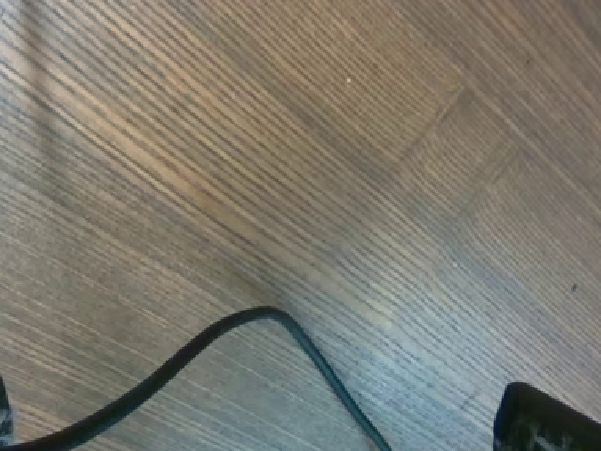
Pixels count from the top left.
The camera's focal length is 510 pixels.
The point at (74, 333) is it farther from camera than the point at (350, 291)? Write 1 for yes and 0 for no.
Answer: 0
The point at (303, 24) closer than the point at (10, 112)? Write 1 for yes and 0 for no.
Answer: 0
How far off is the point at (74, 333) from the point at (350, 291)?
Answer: ~102 mm
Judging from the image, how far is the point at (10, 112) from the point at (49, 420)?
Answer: ~105 mm
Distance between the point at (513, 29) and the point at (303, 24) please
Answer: ~83 mm
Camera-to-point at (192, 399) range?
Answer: ~187 mm
